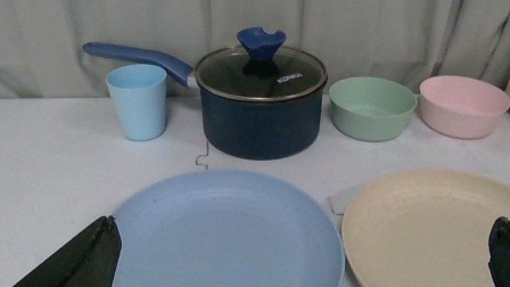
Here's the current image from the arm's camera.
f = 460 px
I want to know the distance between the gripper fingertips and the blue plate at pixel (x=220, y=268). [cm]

About 33.9 cm from the blue plate at pixel (x=220, y=268).

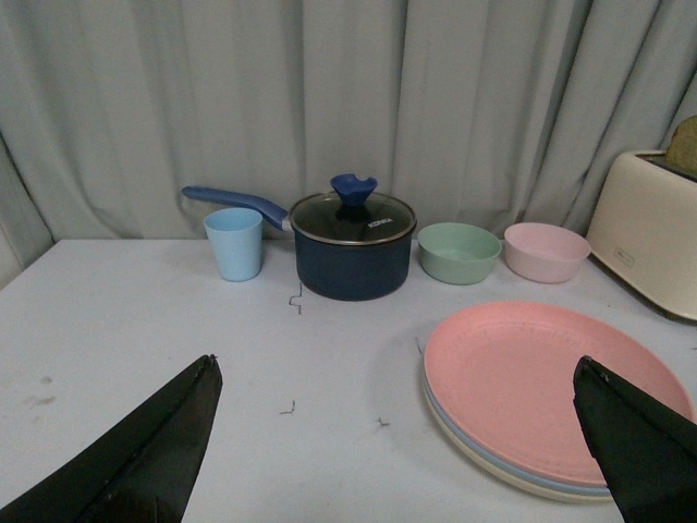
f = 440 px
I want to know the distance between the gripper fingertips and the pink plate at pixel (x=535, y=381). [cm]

About 38.5 cm from the pink plate at pixel (x=535, y=381).

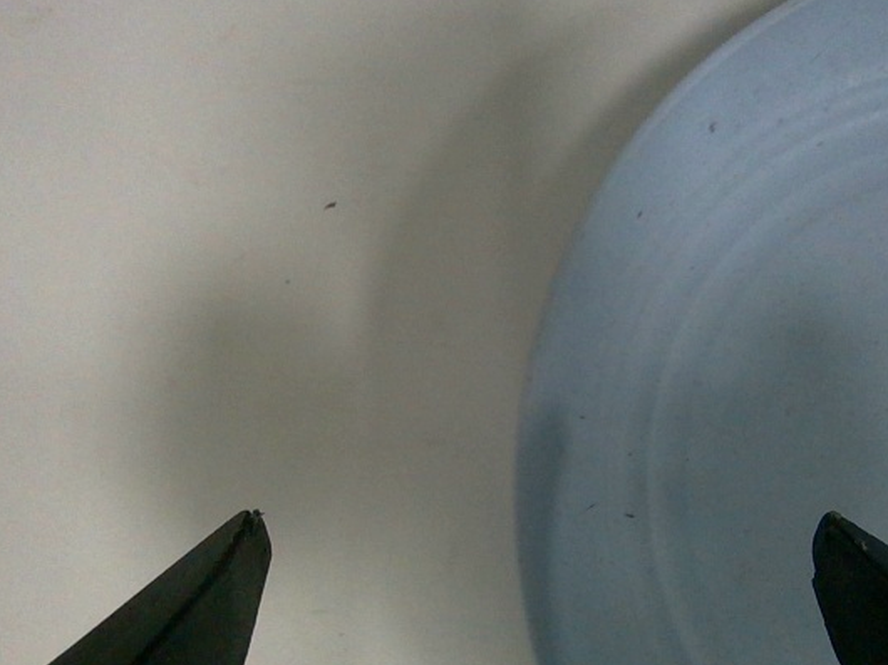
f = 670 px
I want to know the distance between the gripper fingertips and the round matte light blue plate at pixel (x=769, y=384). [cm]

About 7.2 cm from the round matte light blue plate at pixel (x=769, y=384).

